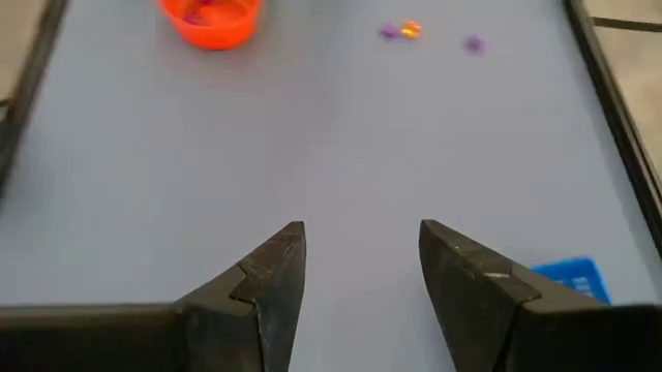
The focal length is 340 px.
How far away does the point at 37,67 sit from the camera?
36.7 centimetres

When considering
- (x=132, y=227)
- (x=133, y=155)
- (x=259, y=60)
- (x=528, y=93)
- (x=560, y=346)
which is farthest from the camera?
(x=528, y=93)

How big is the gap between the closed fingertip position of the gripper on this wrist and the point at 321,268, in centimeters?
23.7

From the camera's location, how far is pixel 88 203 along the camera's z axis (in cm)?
32.4

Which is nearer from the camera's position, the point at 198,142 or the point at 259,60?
the point at 198,142

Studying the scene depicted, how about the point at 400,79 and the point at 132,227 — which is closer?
the point at 132,227

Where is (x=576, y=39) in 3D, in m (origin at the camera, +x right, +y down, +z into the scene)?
(0.395, -0.230, 0.525)

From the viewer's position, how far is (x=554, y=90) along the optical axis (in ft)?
1.563

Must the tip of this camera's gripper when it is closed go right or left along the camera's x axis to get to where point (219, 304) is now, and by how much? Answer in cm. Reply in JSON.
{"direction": "left", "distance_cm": 2.9}

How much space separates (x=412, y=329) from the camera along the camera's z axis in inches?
12.94

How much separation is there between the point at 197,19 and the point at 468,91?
1.196ft

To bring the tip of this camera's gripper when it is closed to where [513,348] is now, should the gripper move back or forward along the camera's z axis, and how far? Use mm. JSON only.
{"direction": "back", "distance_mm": 49}

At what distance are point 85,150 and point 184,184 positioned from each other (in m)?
0.108

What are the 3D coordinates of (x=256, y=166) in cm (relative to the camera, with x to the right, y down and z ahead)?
(-7.8, -1.9, 36.4)

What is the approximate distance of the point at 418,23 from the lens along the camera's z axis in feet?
1.587

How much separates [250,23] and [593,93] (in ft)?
1.619

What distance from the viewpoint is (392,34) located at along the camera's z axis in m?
0.467

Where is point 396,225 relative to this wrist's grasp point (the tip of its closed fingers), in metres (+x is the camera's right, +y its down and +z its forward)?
(0.065, 0.026, 0.256)

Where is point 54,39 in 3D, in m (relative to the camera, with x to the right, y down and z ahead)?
(-0.316, -0.168, 0.383)

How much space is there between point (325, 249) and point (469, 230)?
0.543ft

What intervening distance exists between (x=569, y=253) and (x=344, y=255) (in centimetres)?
26.7

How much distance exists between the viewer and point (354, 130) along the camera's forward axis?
40.0 cm

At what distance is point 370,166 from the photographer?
1.266 ft

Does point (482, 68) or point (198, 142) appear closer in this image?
point (198, 142)

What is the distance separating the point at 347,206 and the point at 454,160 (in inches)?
5.90

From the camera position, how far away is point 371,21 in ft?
1.543

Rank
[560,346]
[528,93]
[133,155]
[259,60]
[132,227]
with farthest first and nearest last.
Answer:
[528,93] → [259,60] → [133,155] → [132,227] → [560,346]
